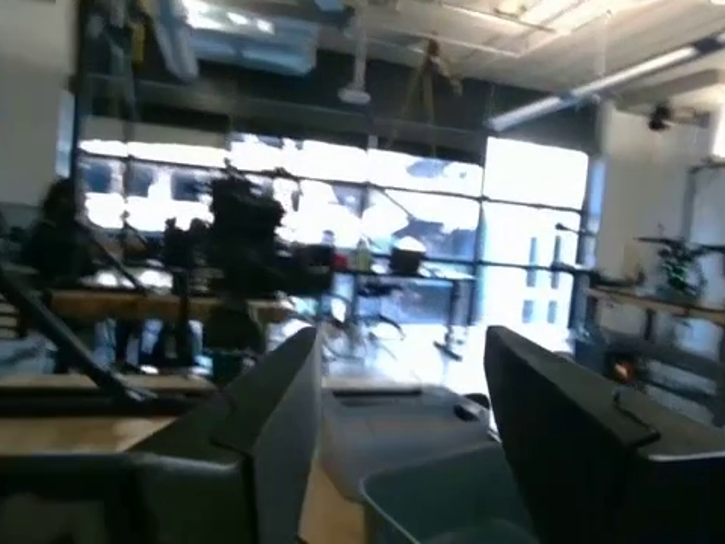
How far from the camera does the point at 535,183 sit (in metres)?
4.629

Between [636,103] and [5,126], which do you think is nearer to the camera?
[5,126]

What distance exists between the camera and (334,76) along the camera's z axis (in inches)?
164.45

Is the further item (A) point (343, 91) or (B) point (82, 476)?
(A) point (343, 91)

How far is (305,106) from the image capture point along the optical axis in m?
4.128

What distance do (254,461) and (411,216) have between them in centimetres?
447.7

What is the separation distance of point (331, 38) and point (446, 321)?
104.75 inches

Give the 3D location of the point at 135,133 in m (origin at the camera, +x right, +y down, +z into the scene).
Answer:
(-1.710, -1.040, 3.688)

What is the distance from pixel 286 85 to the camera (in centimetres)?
407.4

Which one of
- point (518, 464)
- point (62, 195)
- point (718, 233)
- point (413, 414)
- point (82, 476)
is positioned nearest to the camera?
point (82, 476)

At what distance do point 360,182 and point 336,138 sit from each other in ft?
1.396

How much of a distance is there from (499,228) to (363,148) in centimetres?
149.4

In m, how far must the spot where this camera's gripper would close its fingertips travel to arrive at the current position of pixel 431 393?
0.759

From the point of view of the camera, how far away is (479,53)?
160.41 inches

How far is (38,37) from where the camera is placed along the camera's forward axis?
8.635ft

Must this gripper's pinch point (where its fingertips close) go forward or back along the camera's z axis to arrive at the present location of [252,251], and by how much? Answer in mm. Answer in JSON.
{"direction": "forward", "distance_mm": 448}

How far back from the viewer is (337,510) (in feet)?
1.661

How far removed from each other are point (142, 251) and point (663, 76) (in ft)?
13.524

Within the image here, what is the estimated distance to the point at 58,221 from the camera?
197.8cm

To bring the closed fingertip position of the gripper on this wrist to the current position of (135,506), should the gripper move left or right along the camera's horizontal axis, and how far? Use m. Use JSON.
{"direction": "left", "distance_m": 0.027}

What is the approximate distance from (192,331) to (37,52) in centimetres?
198.2

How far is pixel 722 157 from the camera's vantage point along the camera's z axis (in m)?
4.043

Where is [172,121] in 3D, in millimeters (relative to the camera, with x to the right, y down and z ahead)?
(-1467, -1164, 3799)

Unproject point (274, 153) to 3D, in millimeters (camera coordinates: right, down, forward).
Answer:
(-732, -984, 4080)

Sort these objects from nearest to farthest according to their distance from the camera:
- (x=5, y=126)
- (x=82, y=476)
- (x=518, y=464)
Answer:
(x=82, y=476) < (x=518, y=464) < (x=5, y=126)

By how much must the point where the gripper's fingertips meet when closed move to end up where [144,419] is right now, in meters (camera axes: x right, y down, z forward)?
(-0.318, 0.188, 0.580)

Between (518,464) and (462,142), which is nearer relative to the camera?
(518,464)
